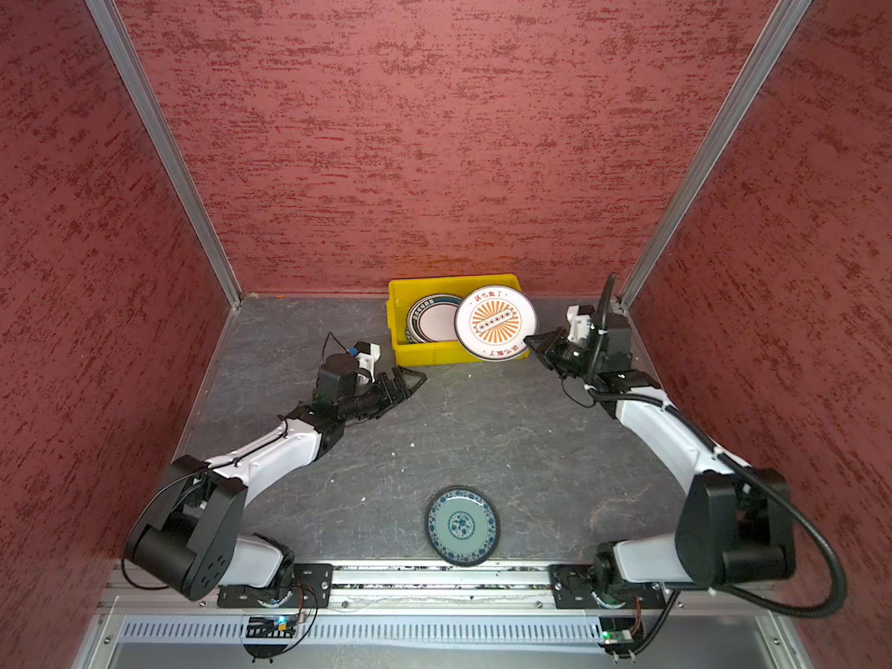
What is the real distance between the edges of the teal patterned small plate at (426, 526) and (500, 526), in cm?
14.7
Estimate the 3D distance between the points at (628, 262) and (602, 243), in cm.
12.4
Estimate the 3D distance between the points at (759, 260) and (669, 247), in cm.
30.4
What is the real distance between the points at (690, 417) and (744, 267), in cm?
37.5
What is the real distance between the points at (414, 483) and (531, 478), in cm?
25.6
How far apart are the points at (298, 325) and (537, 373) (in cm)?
68.0
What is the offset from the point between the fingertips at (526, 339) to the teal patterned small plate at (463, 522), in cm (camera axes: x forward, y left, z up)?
-4.7, 14.0, -37.1
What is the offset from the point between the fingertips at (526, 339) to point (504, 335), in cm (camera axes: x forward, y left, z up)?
2.0, 4.1, 0.7
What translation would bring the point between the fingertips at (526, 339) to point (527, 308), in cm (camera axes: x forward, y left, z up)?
3.2, -1.1, 6.9
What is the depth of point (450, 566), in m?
0.780
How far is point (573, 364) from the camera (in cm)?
74.8
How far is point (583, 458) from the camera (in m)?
0.929
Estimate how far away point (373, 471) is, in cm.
89.7
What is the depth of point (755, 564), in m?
0.431
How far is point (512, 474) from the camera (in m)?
0.898
